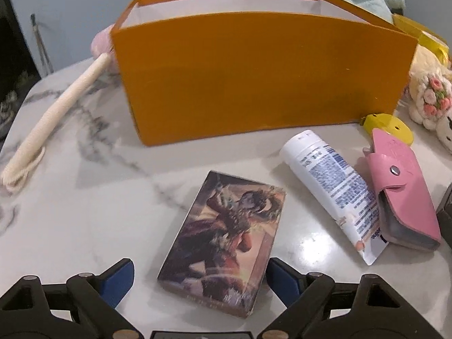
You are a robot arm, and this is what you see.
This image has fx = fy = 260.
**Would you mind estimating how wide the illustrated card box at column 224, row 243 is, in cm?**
about 5.5 centimetres

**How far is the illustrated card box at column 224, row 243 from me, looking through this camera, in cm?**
about 14.7 centimetres

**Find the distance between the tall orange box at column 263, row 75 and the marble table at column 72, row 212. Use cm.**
about 19.6 centimetres

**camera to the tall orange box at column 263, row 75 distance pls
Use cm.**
about 18.4 centimetres

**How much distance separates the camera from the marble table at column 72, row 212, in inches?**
about 7.9 inches

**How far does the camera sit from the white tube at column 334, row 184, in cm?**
about 16.7 centimetres

